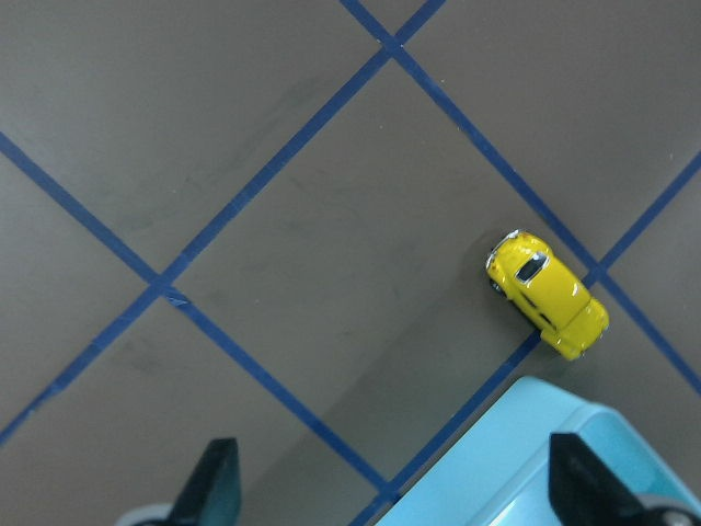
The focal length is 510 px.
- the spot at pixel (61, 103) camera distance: 14 inches
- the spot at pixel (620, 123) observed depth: 15 inches
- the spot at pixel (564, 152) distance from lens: 15 inches
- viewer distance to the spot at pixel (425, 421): 16 inches
